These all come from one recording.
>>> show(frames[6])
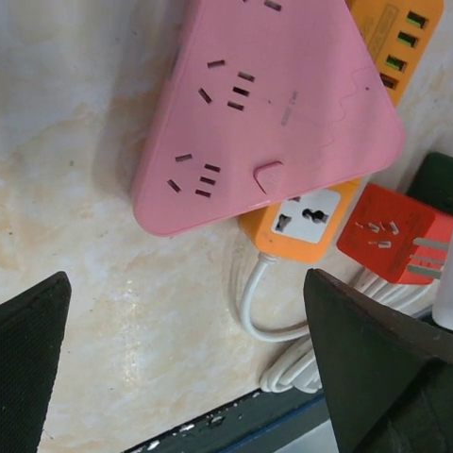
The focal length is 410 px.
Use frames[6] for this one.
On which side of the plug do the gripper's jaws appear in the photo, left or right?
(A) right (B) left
B
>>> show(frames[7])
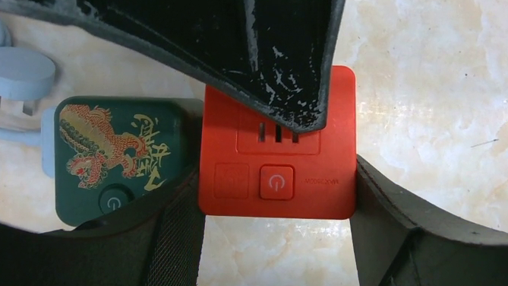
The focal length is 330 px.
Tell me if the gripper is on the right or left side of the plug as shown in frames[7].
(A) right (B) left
A
